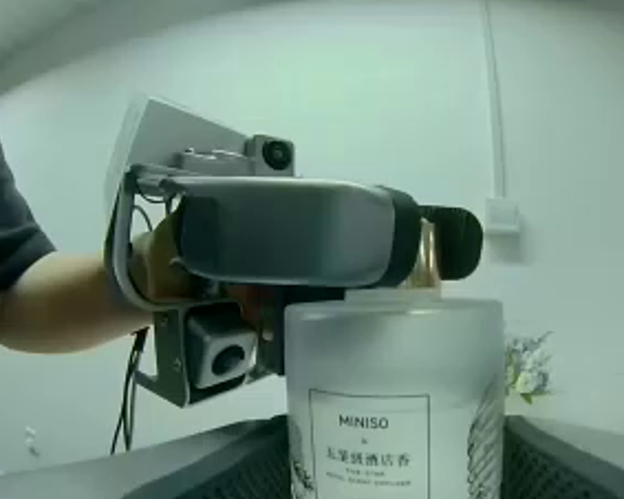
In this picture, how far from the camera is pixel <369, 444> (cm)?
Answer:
8.0
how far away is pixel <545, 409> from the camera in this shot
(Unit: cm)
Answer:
67.9
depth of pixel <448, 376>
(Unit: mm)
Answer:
79
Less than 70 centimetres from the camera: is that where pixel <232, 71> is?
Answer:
nope
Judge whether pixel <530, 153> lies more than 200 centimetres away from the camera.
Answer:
nope
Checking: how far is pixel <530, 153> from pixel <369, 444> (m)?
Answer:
1.016
